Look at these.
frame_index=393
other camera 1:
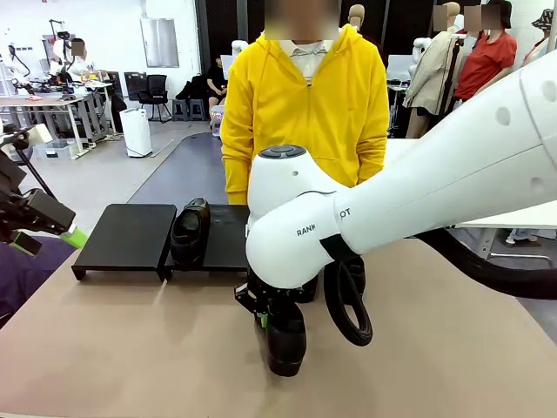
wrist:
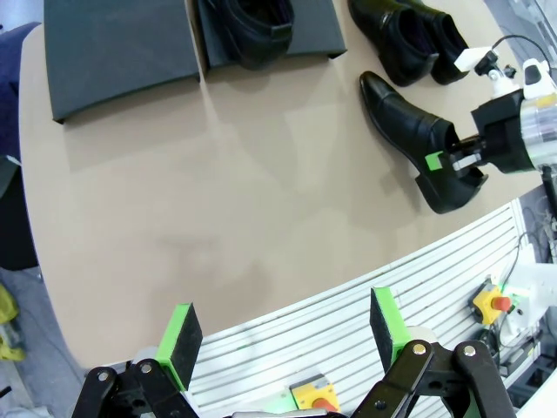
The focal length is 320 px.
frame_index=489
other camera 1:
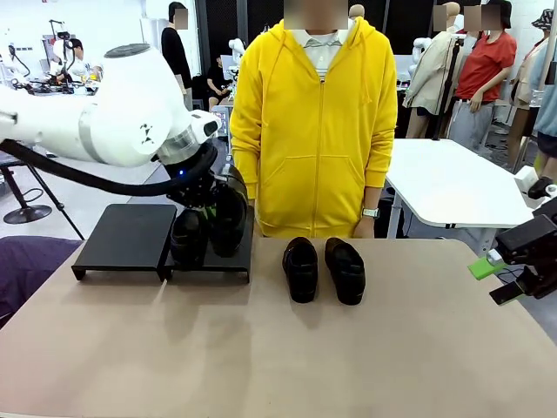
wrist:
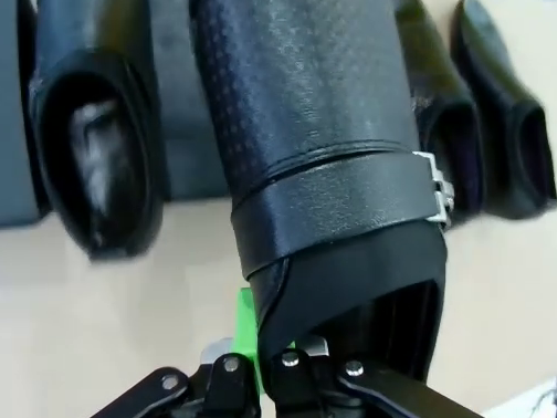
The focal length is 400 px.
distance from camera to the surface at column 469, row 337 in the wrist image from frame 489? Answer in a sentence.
The camera's distance to the surface at column 469, row 337 in the wrist image from frame 489 comes out to 0.453 m.

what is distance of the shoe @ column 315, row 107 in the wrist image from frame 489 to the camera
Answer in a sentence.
The camera sees the shoe @ column 315, row 107 in the wrist image from frame 489 at a depth of 0.101 m.

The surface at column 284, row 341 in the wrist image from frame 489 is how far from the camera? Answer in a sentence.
From where the picture was taken, the surface at column 284, row 341 in the wrist image from frame 489 is about 0.105 m away.

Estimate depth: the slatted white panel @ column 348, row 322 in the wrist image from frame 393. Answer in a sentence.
Relative to the camera, the slatted white panel @ column 348, row 322 in the wrist image from frame 393 sits at a depth of 0.611 m.

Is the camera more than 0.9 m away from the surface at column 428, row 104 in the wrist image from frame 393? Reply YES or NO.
NO

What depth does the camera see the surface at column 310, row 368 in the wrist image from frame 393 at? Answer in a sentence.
The range from the camera to the surface at column 310, row 368 in the wrist image from frame 393 is 0.584 m.

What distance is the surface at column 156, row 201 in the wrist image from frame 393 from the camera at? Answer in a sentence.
The surface at column 156, row 201 in the wrist image from frame 393 has a depth from the camera of 0.418 m.

